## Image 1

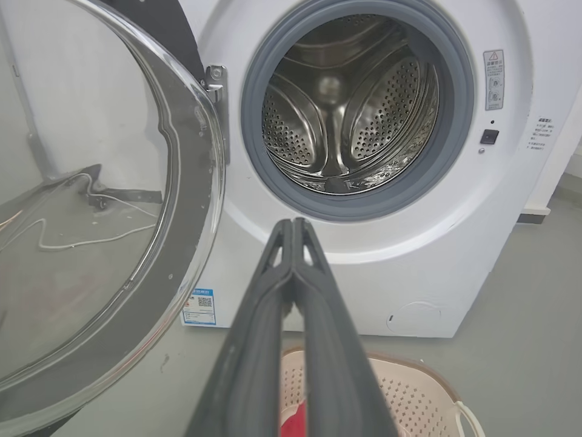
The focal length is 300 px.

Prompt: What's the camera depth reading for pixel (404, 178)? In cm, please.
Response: 51.4 centimetres

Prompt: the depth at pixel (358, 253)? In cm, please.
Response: 55.4 centimetres

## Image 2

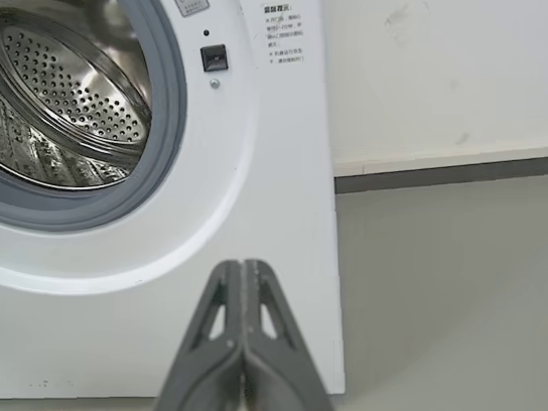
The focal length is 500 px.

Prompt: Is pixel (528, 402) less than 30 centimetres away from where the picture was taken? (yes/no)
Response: no

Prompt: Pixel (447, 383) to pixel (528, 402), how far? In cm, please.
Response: 10.2 centimetres

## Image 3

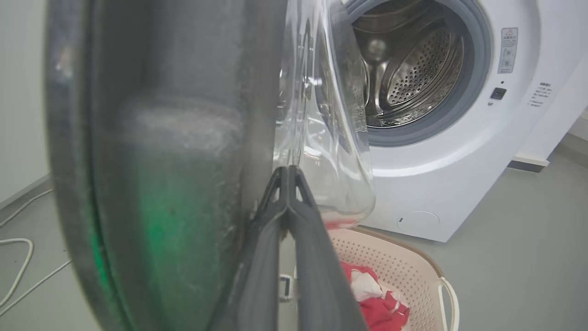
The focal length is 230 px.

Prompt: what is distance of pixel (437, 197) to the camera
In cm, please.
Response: 59.0 centimetres

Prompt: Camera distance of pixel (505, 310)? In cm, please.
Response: 55.3 centimetres

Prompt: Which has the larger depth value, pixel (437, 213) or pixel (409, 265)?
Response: pixel (437, 213)

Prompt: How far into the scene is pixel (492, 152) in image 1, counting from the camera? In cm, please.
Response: 45.1 centimetres

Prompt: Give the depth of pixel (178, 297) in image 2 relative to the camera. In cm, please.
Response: 58.1 centimetres

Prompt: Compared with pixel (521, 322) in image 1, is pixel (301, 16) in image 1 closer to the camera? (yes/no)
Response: yes

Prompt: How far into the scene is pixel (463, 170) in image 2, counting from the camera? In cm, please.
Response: 113.3 centimetres

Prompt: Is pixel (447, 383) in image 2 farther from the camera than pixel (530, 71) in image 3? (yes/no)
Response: yes

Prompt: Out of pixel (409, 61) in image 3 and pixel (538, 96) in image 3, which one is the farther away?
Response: pixel (409, 61) in image 3

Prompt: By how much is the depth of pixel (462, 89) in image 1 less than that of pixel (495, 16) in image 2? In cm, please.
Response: 56.6 centimetres

